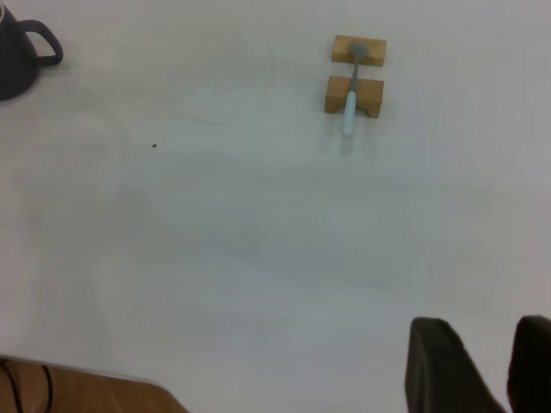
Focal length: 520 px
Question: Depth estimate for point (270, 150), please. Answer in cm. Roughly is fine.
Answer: The depth is 58 centimeters.

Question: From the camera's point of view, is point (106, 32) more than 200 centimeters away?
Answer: no

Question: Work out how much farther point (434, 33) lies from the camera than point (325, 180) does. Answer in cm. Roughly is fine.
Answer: Around 10 centimeters, I think.

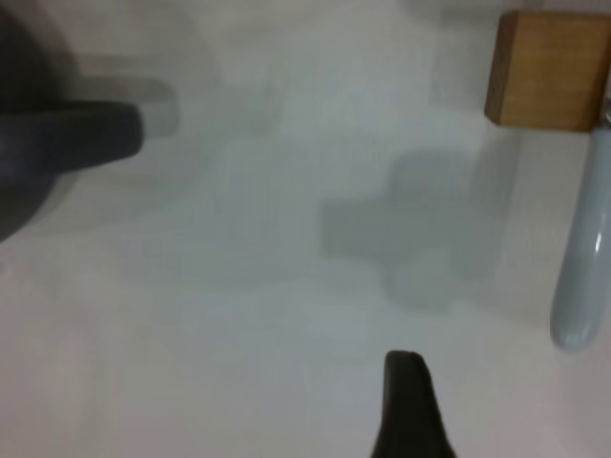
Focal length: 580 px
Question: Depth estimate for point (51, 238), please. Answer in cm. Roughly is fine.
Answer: The depth is 25 centimeters.

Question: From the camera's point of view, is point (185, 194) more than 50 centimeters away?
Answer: no

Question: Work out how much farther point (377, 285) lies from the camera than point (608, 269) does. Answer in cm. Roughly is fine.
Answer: Around 7 centimeters, I think.

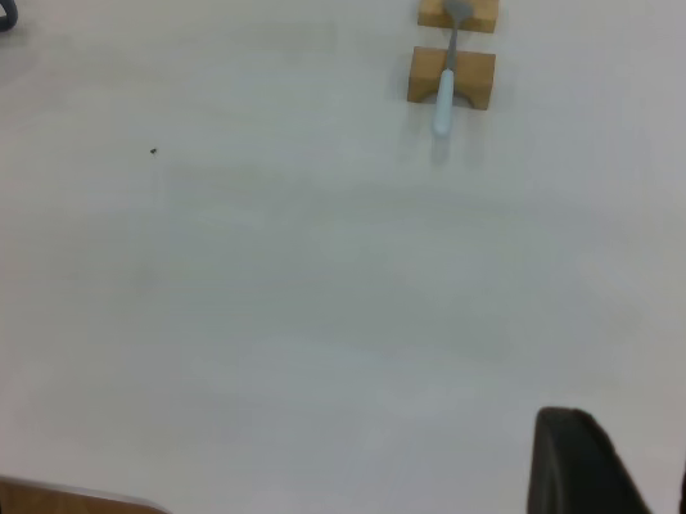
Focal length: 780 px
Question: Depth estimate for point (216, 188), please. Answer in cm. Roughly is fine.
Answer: The depth is 56 centimeters.

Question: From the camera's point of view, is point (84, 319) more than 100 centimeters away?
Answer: no

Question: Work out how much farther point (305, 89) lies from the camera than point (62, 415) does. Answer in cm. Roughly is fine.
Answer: Around 12 centimeters, I think.

